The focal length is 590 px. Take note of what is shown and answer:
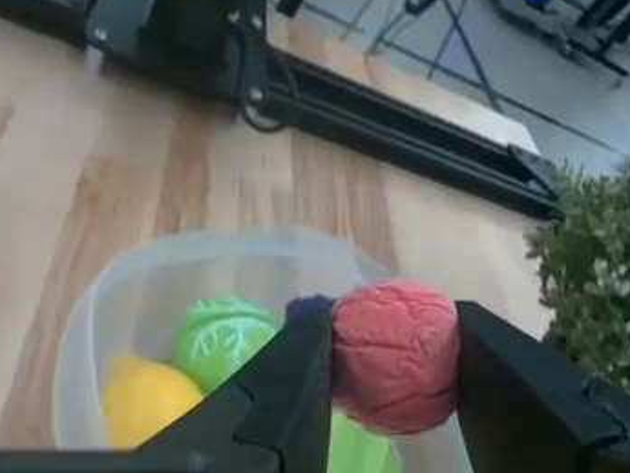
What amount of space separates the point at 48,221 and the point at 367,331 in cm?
24.6

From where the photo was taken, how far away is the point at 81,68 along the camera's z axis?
15.14 inches

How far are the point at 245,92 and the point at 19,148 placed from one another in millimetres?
152

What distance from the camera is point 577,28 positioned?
12.848 ft

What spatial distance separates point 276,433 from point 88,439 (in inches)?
6.54

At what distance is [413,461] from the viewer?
30.6 cm

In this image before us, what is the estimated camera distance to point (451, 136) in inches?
21.05

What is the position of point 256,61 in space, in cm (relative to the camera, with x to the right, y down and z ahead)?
(-4.2, -12.7, 42.9)

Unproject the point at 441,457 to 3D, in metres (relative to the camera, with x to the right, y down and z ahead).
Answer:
(0.067, 0.117, 0.316)

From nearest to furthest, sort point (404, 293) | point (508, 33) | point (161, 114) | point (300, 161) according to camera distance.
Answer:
point (404, 293) → point (161, 114) → point (300, 161) → point (508, 33)

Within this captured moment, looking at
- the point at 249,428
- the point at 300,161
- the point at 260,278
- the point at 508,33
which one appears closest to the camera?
the point at 249,428

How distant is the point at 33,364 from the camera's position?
0.251 m

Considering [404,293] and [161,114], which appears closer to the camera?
[404,293]

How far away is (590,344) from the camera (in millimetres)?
238

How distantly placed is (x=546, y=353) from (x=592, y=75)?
4463 mm

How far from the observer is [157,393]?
21.8 centimetres

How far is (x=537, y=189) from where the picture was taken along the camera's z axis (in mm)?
547

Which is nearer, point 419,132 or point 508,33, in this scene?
point 419,132

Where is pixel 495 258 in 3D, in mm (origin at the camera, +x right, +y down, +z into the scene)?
(146, 17, 474)

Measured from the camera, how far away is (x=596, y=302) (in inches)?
9.50

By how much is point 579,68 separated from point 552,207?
3.931 m

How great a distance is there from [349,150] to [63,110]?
8.39 inches

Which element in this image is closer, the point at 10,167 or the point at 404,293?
the point at 404,293
